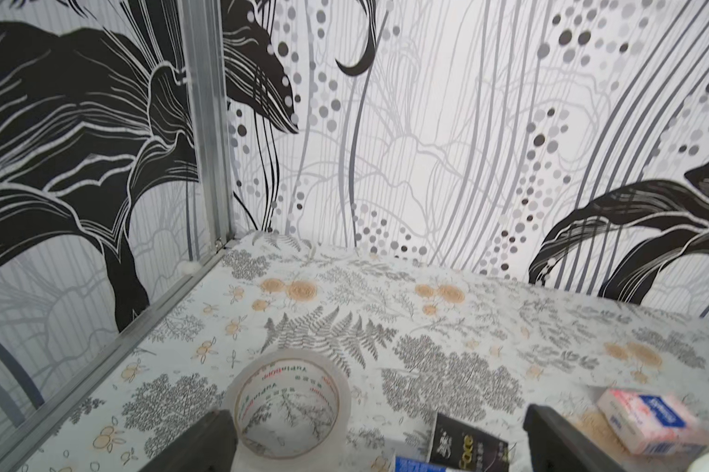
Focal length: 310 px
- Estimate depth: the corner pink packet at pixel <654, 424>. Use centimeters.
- approx. 30.4 centimeters
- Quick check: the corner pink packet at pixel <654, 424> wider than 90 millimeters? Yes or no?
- no
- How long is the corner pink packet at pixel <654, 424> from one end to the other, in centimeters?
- approx. 9.6 centimeters
